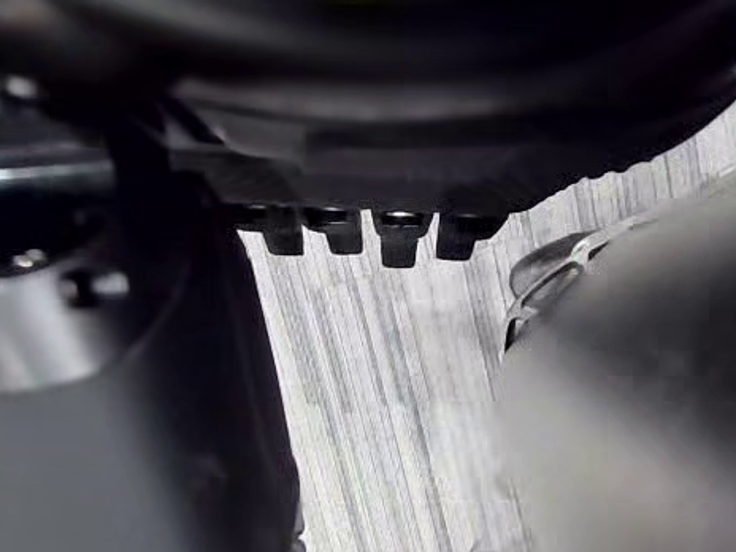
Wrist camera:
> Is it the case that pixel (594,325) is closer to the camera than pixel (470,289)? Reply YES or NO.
YES
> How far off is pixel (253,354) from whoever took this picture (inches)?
2.5 in
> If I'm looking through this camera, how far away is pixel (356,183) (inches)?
2.7 in
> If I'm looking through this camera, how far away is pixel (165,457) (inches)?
2.0 in
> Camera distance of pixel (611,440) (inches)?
3.2 in
